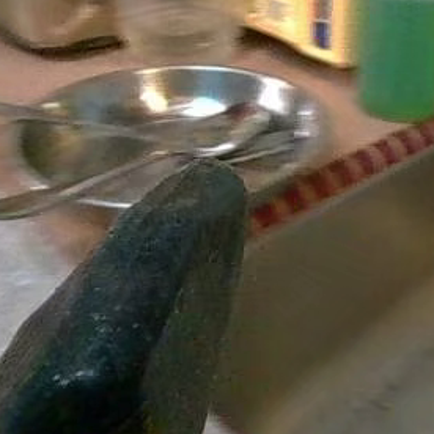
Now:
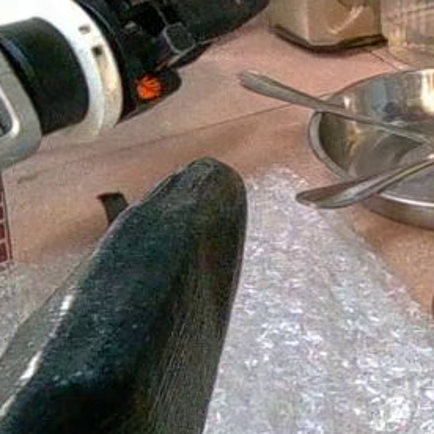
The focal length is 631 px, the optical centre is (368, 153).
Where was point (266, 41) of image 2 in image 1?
out of view
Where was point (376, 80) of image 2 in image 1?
[91, 82]
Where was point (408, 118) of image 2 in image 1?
[132, 120]
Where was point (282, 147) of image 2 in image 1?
out of view
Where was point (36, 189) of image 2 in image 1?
out of view
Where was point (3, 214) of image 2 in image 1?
out of view
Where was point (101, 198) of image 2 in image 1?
out of view
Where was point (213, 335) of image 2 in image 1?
on the gripper
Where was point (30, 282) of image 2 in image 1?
out of view
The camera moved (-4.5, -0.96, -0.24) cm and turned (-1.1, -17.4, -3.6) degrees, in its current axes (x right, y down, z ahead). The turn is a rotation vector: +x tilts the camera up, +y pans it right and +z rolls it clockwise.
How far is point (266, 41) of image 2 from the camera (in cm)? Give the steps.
In image 1: out of view, so can't triangulate
Estimated depth ≈ 56.6 cm
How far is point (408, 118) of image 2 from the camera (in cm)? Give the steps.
In image 1: (132, 120)
Lens distortion: small
Corrected for the turn = (132, 120) rotated by (1.1, 17.4, 3.6) degrees = (336, 102)
Disparity in x = 336 − 408 = -72 px
Pixels from centre = 336 − 368 = -32 px
Depth = (focal length × move right − pixels from centre × move ahead) / disparity = (631 × (-4.5) − (-32) × (-0.24)) / (-72) = (-2839.5 − 7.68) / (-72) = -2847.18 / (-72) = 39.5 cm
